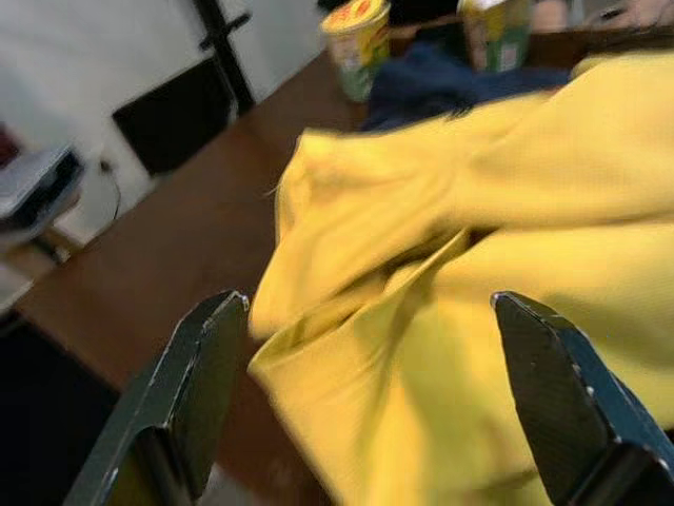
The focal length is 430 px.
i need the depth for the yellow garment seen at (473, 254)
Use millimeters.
It's 160 mm away.

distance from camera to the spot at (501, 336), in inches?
About 4 in.

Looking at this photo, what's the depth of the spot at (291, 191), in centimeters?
27 cm from the camera.

